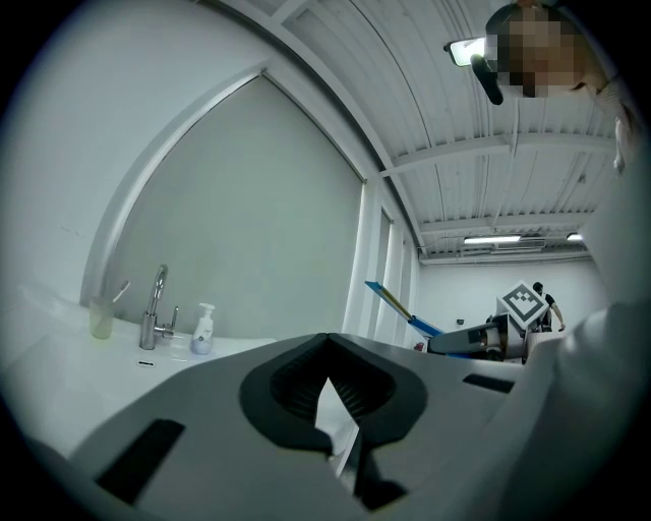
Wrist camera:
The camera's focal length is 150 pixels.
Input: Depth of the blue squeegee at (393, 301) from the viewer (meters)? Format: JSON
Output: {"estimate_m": 0.19}
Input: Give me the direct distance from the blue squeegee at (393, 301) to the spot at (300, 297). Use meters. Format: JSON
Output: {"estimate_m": 0.85}
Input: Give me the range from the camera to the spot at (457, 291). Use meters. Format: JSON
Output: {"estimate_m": 3.04}
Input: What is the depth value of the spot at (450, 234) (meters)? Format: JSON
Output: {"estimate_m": 2.73}
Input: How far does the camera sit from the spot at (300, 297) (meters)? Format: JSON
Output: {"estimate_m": 0.98}
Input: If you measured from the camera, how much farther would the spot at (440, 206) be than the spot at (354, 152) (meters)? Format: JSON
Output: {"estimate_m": 0.78}
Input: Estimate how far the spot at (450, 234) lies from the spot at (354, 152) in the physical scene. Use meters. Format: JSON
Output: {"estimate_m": 2.77}
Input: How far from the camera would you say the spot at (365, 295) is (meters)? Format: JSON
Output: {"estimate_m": 1.34}
